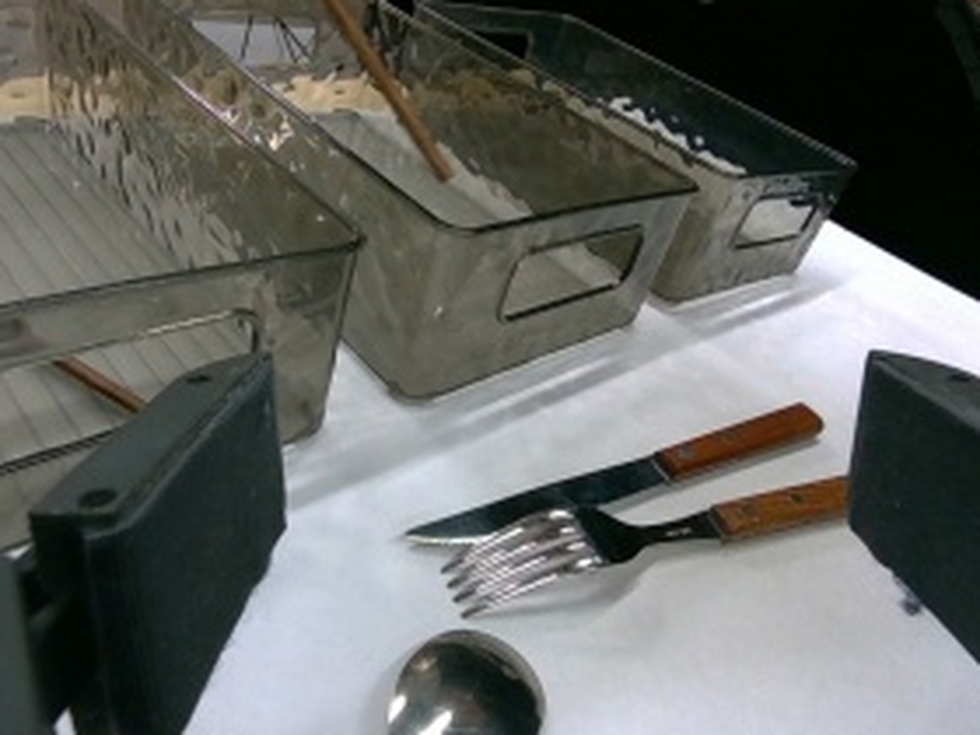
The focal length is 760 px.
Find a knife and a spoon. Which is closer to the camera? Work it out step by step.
Knife: at (663, 470), depth ≈ 28.7 cm
Spoon: at (467, 694), depth ≈ 19.6 cm
Comparison: 19.6 < 28.7
Answer: spoon
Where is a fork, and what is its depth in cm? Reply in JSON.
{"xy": [565, 540], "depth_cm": 23.2}
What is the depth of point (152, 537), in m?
0.07
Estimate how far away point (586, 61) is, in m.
0.59
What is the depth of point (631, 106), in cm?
56.6
